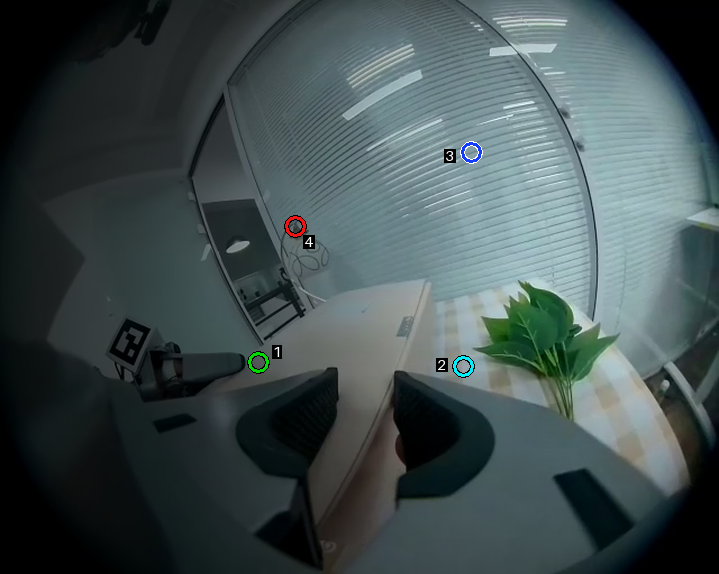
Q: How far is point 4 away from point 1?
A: The distance is about 455 millimetres.
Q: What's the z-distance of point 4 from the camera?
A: The depth is 512 millimetres.
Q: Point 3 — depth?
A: It's 341 millimetres away.
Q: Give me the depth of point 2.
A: The camera is 247 millimetres from point 2.
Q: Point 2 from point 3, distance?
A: The distance is about 523 millimetres.
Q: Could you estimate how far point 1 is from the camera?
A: That's 162 millimetres.
